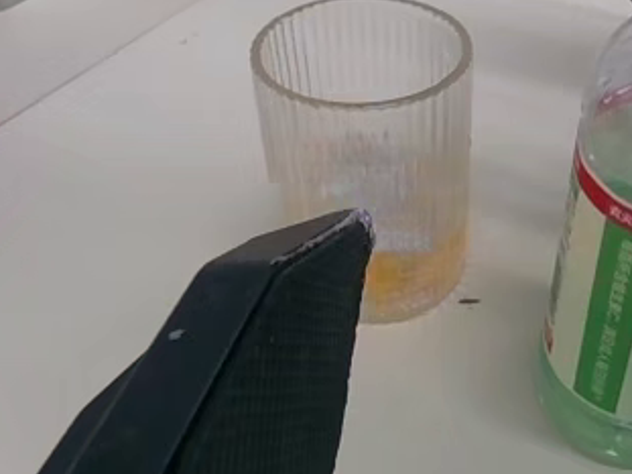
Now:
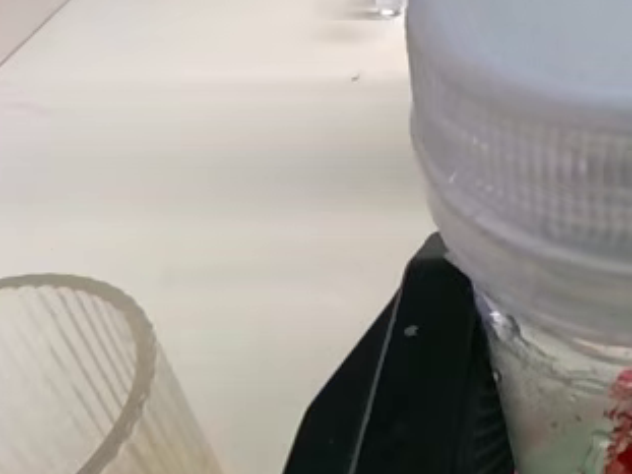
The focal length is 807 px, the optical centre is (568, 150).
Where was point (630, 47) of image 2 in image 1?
out of view
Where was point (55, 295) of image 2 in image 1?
[413, 15]
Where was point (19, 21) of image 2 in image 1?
out of view
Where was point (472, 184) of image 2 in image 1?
out of view
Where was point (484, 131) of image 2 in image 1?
out of view
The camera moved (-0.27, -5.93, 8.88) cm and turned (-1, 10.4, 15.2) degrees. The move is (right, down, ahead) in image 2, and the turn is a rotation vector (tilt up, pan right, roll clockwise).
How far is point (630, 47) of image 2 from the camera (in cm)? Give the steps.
Same point in image 1: out of view, so can't triangulate
Depth by eye ≈ 5.3 cm
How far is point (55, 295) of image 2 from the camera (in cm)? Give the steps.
Same point in image 1: (413, 15)
Lens distortion: small
Corrected for the turn = (413, 15) rotated by (1, -10.4, -15.2) degrees = (220, 61)
Disparity in y = 61 - 295 = -234 px
Pixels from centre = 61 - 150 = -89 px
Depth = (focal length * move down - pixels from centre * move ahead) / disparity = (807 * (-5.93) - (-89) * 8.88) / (-234) = (-4785.51 - (-790.32)) / (-234) = -3995.19 / (-234) = 17.1 cm
